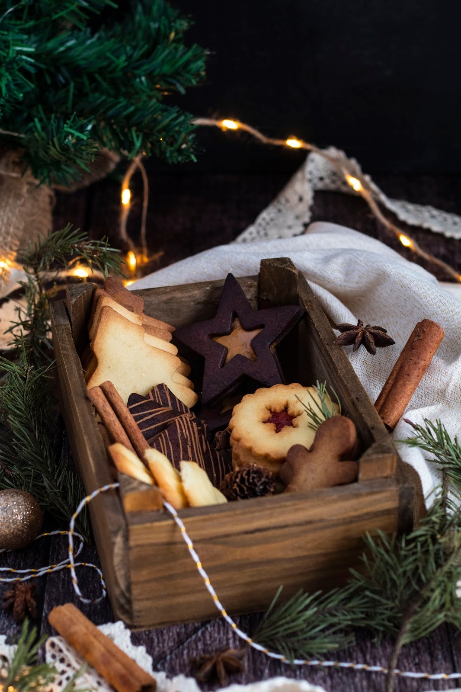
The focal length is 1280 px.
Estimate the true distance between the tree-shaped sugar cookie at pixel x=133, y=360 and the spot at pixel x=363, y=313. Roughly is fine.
Straight-line distance, the tree-shaped sugar cookie at pixel x=133, y=360 to the spot at pixel x=363, y=313: 200 millimeters.
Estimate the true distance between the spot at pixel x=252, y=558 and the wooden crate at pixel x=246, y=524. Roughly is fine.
Straight-line distance, the spot at pixel x=252, y=558 to the wooden crate at pixel x=246, y=524: 29 millimeters.
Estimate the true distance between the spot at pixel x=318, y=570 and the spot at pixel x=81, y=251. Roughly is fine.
Straight-line distance, the spot at pixel x=318, y=570 to the spot at pixel x=81, y=251: 320 millimeters.
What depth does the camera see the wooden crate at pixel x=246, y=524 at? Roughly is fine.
The wooden crate at pixel x=246, y=524 is at a depth of 759 millimeters.
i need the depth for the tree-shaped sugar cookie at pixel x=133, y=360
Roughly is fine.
In this image, the depth of the tree-shaped sugar cookie at pixel x=133, y=360 is roughly 900 millimeters.
